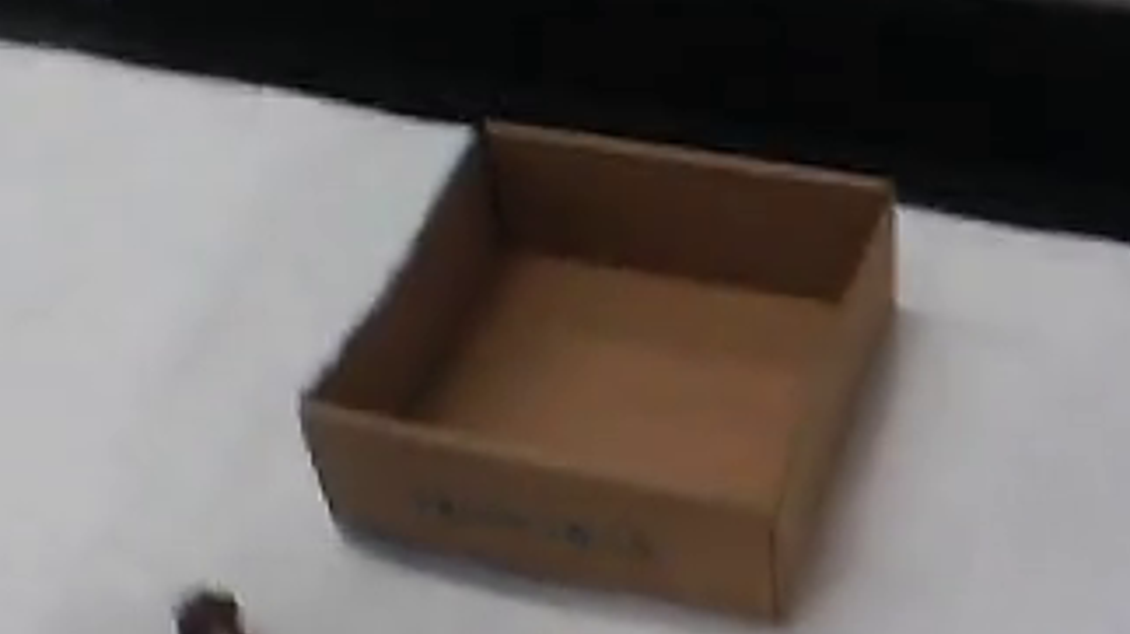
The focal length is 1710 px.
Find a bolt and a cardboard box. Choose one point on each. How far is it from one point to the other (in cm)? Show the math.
Bolt: pixel (215, 632), depth ≈ 50.5 cm
Cardboard box: pixel (603, 376), depth ≈ 57.7 cm
Gap in the image plane ≈ 13.8 cm
Depth gap = 57.7 - 50.5 = 7.2 cm
Distance = √(gap in the image plane² + depth gap²) = √(13.8² + 7.2²) = 15.6 cm
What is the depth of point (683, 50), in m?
0.697
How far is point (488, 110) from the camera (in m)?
0.713
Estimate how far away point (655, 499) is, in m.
0.480
